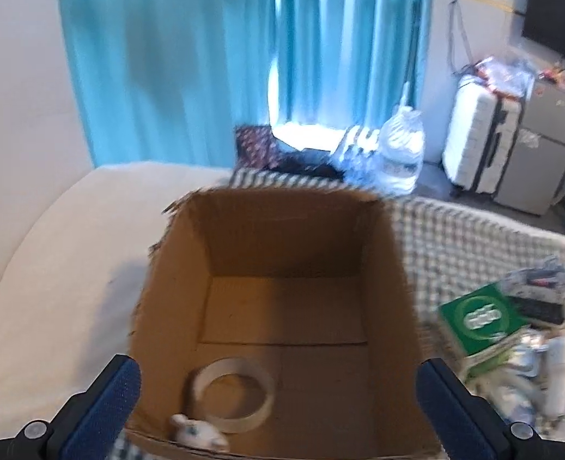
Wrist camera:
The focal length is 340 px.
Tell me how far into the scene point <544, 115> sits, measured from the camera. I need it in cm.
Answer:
Approximately 124.2 centimetres.
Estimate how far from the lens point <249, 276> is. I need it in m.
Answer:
Approximately 0.431 metres.
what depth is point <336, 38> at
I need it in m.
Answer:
Approximately 1.737 metres.
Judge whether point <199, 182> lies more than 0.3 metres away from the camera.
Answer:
Yep.
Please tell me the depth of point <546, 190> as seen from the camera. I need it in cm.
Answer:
Approximately 146.4 centimetres.
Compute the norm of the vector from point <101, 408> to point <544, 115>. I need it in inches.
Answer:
Approximately 75.4 inches.
